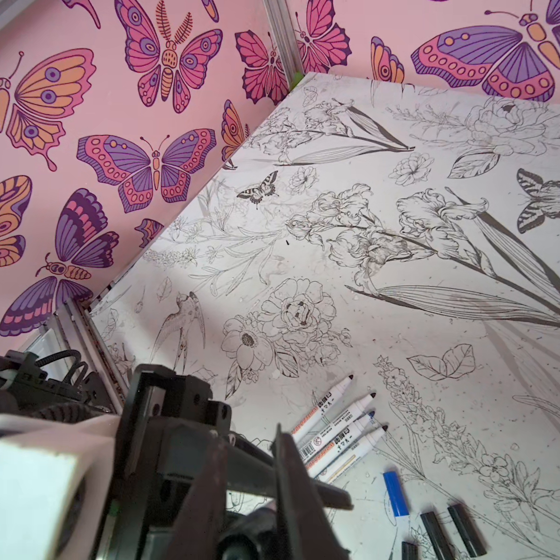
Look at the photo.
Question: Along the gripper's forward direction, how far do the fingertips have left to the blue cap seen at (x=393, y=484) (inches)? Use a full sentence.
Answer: The fingertips would come level with the blue cap seen at (x=393, y=484) after a forward move of 4.9 in.

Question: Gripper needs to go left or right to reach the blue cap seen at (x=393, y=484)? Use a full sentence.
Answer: The lateral correction needed for the blue cap seen at (x=393, y=484) is to the right.

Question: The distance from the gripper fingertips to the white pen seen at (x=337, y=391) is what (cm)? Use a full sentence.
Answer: The gap from the gripper tips to the white pen seen at (x=337, y=391) is around 30.3 cm.

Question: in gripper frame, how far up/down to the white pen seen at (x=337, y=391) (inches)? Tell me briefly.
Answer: It's 7.6 in down in the gripper's frame.

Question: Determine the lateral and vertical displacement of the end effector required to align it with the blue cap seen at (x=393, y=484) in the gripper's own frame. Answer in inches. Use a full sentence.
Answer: It's 5.6 in right and 8.7 in down in the gripper's frame.

